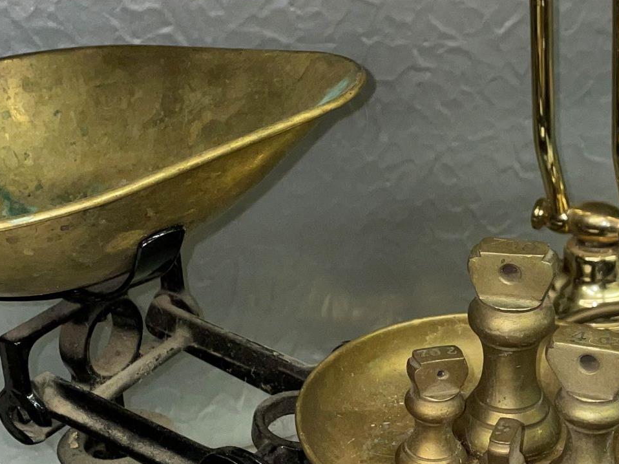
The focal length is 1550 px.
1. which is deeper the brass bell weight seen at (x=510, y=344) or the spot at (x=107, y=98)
the spot at (x=107, y=98)
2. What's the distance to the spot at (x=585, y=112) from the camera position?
0.776 m
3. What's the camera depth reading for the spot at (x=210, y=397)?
0.759 m
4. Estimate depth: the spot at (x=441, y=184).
0.758 m
